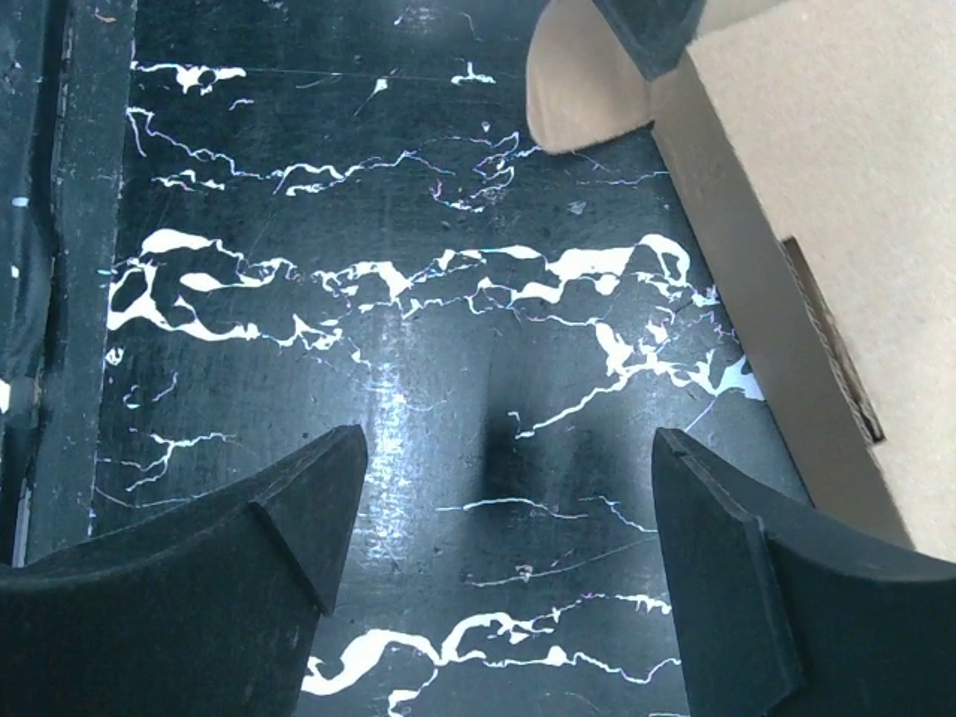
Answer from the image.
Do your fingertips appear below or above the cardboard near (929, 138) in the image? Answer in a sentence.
The fingertips appear below the cardboard near (929, 138) in the image.

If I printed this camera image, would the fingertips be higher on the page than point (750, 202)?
No.

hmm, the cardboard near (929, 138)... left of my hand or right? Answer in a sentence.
From the hand's current position, the cardboard near (929, 138) is to the right.

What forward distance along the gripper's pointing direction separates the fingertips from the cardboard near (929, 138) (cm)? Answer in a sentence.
Measured along the approach axis, the fingertips are short of the cardboard near (929, 138) by 7.3 cm.

